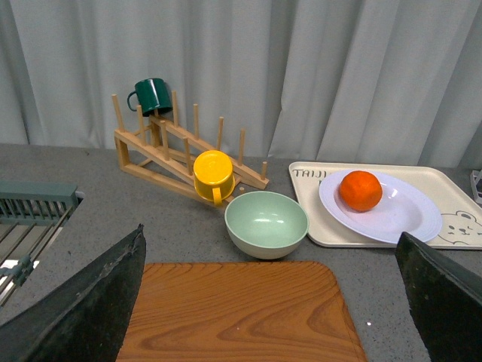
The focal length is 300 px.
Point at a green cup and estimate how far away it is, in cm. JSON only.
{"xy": [151, 92], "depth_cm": 66.3}
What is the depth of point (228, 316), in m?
0.387
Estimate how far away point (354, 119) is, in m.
0.707
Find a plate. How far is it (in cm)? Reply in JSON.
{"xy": [404, 209], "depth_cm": 62.3}
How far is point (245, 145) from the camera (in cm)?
75.3
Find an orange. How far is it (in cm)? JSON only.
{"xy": [360, 190], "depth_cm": 56.1}
